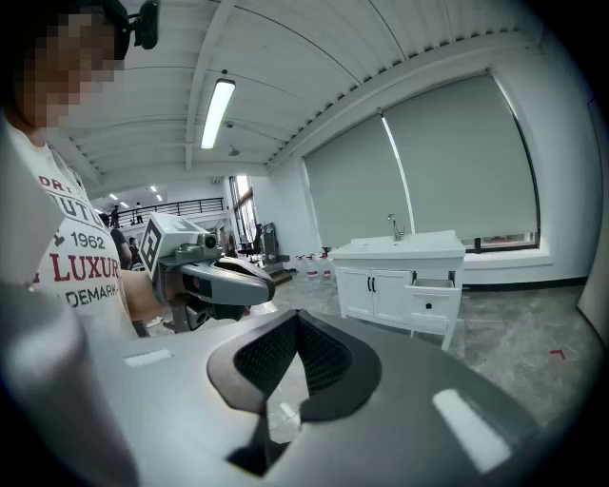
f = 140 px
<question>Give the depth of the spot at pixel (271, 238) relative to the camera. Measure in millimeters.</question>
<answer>approx. 4078 millimeters</answer>
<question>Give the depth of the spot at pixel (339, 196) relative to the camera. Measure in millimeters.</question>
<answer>approx. 2520 millimeters</answer>
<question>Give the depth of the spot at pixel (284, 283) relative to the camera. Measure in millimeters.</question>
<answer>approx. 3004 millimeters</answer>
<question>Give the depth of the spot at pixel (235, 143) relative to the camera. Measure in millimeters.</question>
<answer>approx. 2307 millimeters</answer>
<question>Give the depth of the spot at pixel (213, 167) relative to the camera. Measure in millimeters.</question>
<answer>approx. 2661 millimeters</answer>
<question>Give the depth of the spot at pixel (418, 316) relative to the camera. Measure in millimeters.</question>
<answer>approx. 679 millimeters</answer>
